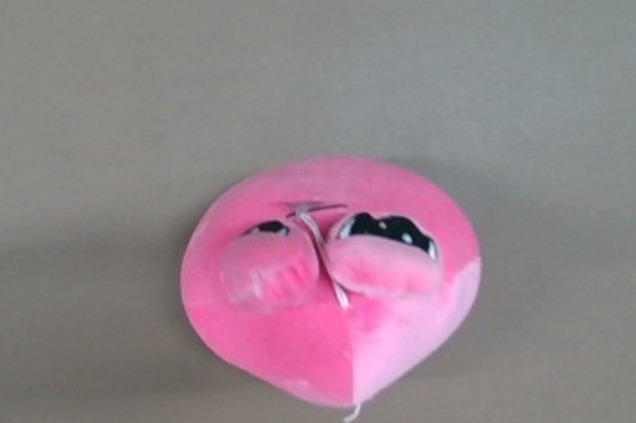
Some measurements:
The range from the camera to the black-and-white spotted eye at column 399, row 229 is 34.1 cm.
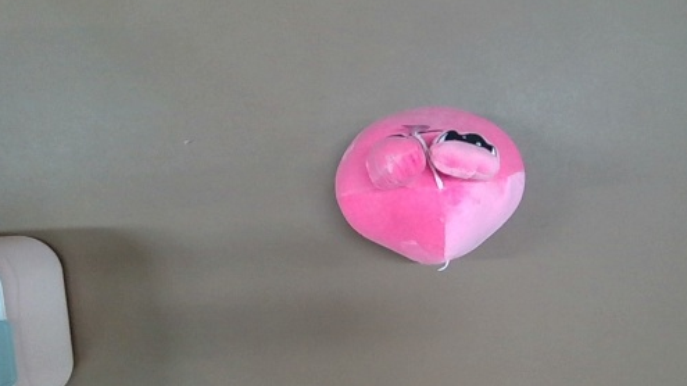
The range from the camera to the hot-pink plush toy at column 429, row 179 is 45.3 cm.
